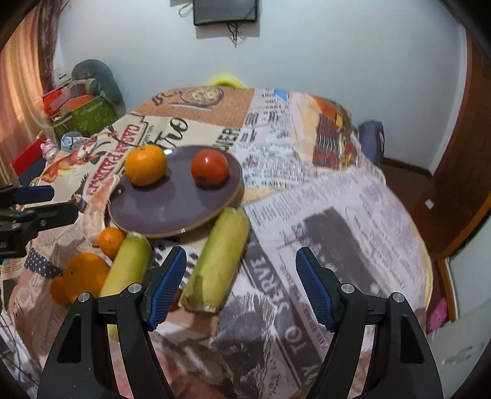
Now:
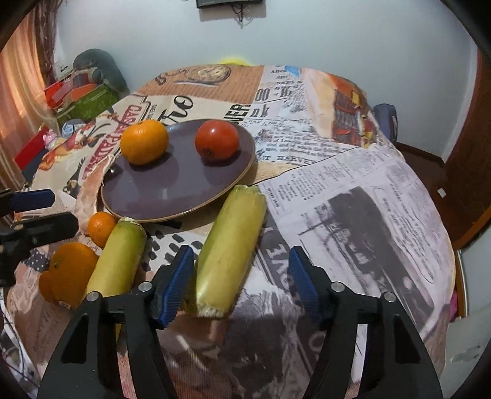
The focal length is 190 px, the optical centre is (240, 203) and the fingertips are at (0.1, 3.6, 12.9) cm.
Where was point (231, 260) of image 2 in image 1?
[221, 268]
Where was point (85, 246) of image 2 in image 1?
[98, 257]
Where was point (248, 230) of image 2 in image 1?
[235, 246]
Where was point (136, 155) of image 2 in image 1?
[139, 178]
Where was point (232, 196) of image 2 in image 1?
[222, 218]
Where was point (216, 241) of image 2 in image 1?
[209, 254]
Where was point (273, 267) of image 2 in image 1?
[255, 274]
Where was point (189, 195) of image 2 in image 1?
[186, 215]
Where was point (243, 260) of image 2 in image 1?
[231, 268]
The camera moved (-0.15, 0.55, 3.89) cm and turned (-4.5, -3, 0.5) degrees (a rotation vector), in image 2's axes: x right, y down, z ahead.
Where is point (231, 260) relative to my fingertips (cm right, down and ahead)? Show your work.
In image 1: (221, 268)
Lens distortion: small
Without the rotation = (221, 268) rotated by (4.5, 3, -0.5) degrees = (232, 252)
Disparity in y = 252 - 260 = -8 px, too small to triangulate
Estimated depth ≈ 12.3 cm
Right of the camera ≈ -0.6 cm
Down from the camera ≈ 3.9 cm
From the fingertips = (right, down, depth) - fingertips = (-0.6, 3.9, 12.3) - (0.1, 3.6, 12.9) = (-0.7, 0.3, -0.6) cm
Between the fingers? yes
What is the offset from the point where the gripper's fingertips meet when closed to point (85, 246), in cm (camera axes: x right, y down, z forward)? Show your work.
In image 1: (98, 257)
Lens distortion: too large to triangulate
Estimated depth ≈ 12.2 cm
Right of the camera ≈ -13.6 cm
Down from the camera ≈ 3.8 cm
From the fingertips = (right, down, depth) - fingertips = (-13.6, 3.8, 12.2) - (0.1, 3.6, 12.9) = (-13.7, 0.2, -0.7) cm
Between the fingers? no
